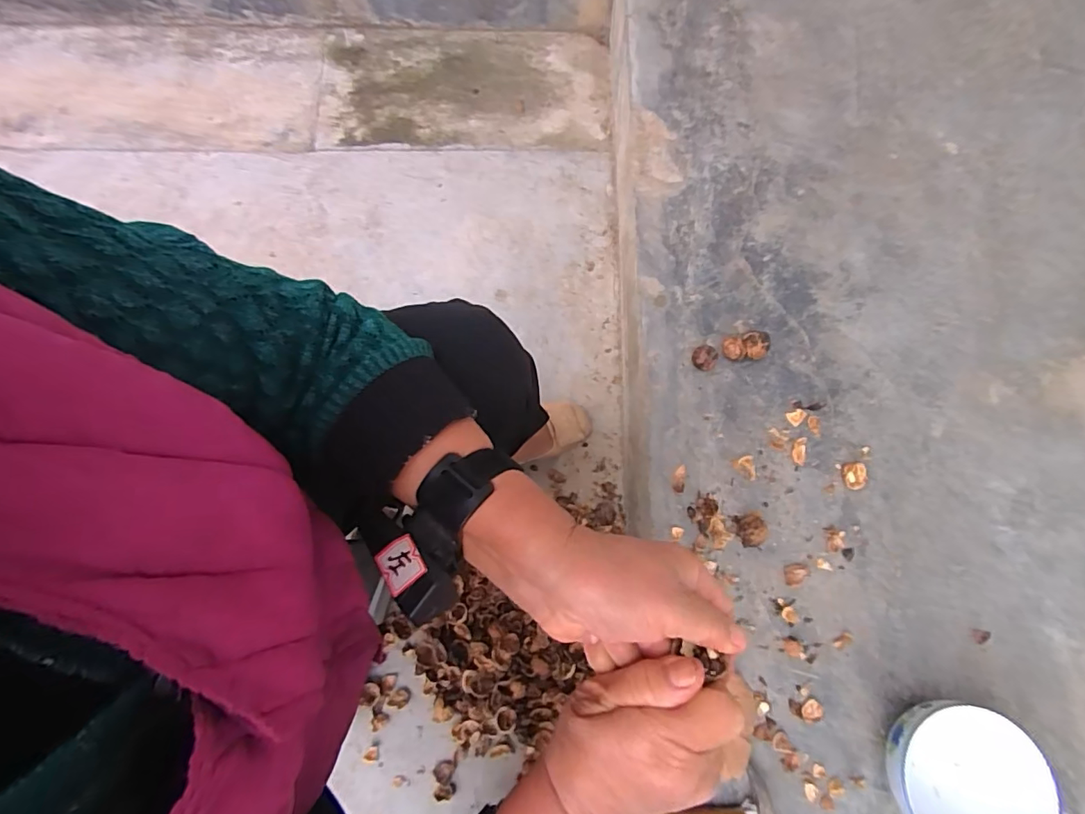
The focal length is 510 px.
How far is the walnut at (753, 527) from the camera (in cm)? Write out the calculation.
Edges: (751, 511), (751, 547)
True size ~ 4.2 cm
Size in the image = 547 - 511 = 36 px
Depth = focal length * true size / size in the image = 510 * 4.2 / 36 = 59.5 cm
